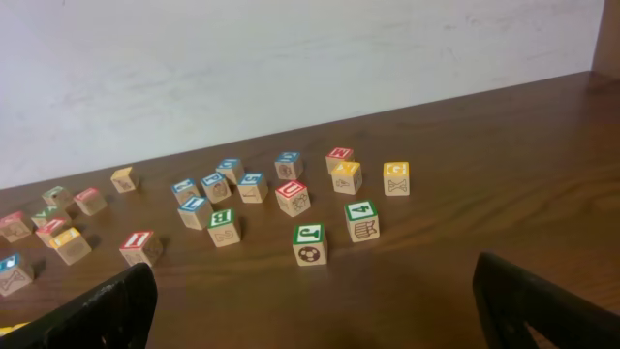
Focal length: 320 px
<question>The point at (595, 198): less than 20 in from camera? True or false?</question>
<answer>True</answer>
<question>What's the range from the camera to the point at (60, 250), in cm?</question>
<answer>Around 38.3 cm</answer>
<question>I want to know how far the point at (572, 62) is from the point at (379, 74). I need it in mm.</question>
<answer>Around 377 mm</answer>
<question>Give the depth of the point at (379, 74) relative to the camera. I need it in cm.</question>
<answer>Around 58.6 cm</answer>
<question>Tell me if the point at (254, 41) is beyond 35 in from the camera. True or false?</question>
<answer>False</answer>
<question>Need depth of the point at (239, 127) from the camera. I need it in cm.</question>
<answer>Around 62.0 cm</answer>
